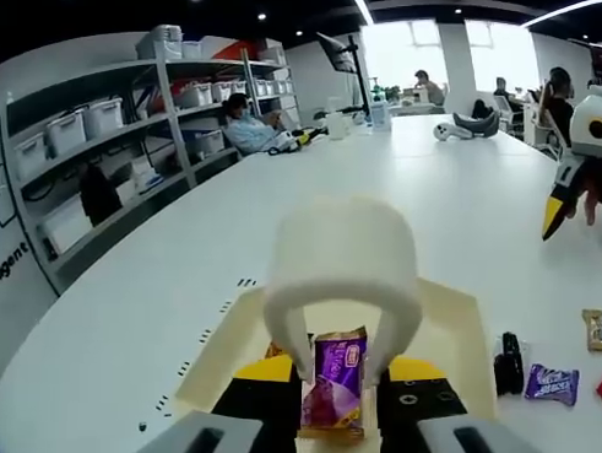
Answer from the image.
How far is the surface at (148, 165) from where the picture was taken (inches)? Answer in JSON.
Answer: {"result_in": 80.2}
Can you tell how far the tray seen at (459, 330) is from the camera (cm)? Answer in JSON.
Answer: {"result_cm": 14.7}
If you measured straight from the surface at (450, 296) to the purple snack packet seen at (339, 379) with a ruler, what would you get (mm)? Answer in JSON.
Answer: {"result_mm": 97}
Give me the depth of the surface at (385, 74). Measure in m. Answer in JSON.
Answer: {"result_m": 4.557}
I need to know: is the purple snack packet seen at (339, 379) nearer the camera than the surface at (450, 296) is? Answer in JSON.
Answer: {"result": true}
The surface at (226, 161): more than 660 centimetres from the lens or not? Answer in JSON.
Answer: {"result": false}
